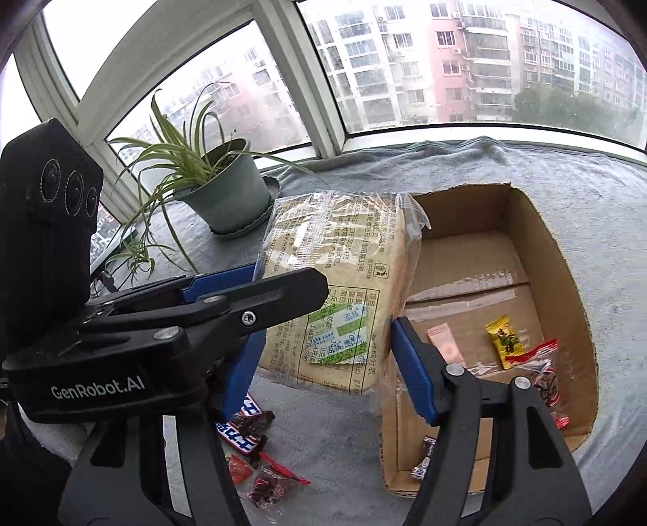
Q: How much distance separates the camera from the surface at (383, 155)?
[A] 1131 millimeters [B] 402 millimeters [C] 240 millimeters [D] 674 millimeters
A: B
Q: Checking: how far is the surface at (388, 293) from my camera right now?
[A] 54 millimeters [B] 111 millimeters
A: B
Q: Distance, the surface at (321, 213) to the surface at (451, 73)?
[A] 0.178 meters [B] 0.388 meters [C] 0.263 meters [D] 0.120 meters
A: B
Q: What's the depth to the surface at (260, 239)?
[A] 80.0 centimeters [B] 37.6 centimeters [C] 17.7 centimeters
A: B
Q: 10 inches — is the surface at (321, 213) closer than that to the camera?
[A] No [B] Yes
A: B
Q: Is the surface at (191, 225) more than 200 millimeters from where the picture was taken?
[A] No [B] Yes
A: B
